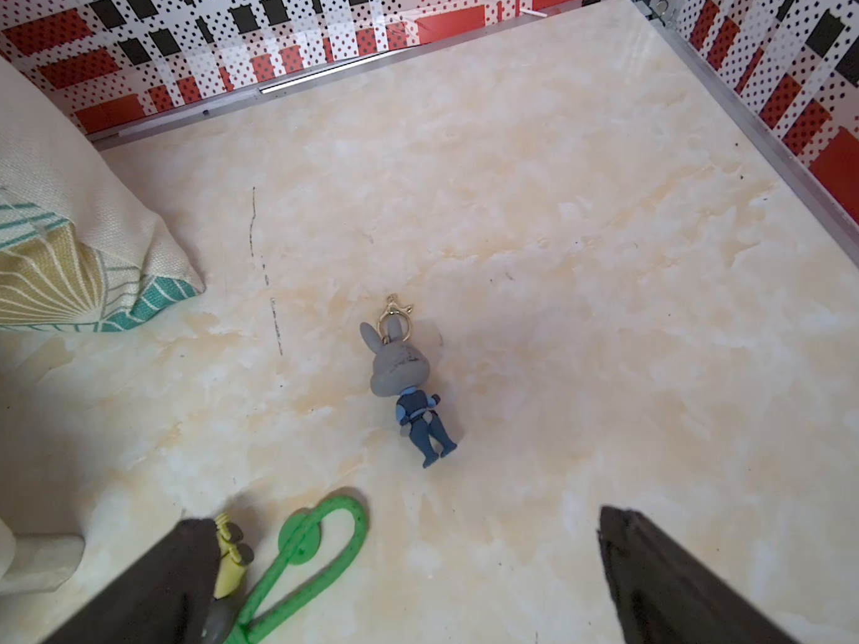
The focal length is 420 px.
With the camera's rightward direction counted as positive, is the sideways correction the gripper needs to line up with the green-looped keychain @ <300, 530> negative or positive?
Negative
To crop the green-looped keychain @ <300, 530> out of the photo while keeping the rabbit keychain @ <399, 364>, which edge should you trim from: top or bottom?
Bottom
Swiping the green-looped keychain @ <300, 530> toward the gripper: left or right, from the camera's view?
Right
